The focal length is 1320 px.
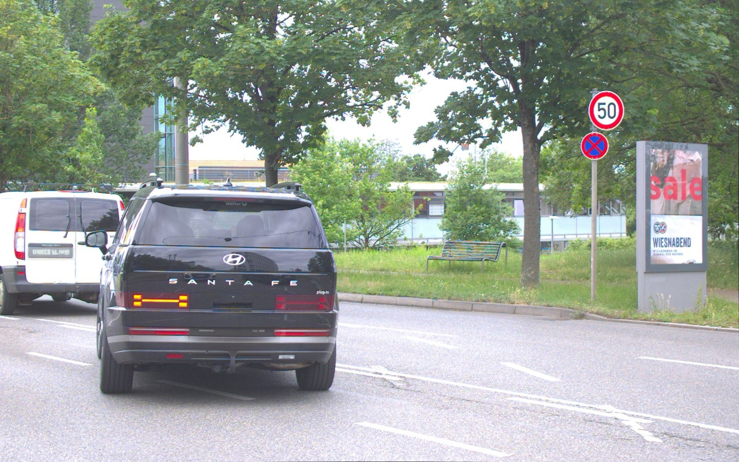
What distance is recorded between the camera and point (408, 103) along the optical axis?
1065 inches

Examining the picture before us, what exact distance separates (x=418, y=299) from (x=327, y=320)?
13.3 m

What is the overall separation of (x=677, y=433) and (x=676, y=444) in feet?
1.47

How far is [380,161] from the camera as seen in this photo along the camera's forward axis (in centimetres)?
7455

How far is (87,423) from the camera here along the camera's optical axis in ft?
30.8

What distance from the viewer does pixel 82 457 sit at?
7.99 m

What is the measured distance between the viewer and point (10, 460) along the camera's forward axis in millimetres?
7865

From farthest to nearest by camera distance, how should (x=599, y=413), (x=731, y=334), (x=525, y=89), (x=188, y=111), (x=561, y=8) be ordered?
(x=188, y=111), (x=525, y=89), (x=561, y=8), (x=731, y=334), (x=599, y=413)

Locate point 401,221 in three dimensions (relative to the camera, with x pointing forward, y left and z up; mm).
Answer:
(74670, -1950, 265)

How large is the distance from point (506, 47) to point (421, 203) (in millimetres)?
54242

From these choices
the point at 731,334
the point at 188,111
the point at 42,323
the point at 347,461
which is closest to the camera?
the point at 347,461

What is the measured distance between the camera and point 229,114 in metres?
29.6

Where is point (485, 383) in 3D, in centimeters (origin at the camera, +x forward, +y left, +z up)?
(1206, -108, -143)

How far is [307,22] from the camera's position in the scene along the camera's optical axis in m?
26.4

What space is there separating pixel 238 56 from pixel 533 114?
6.51 metres

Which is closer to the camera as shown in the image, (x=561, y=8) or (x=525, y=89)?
(x=561, y=8)

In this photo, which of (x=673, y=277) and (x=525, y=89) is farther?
(x=525, y=89)

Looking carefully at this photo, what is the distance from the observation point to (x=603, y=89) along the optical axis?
2380cm

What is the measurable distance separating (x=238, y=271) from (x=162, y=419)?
4.16 feet

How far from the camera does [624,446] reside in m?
8.67

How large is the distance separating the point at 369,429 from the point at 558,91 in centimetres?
1377

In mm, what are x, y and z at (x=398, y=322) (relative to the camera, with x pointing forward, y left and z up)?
(19188, -451, -1385)

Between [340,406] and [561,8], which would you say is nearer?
[340,406]
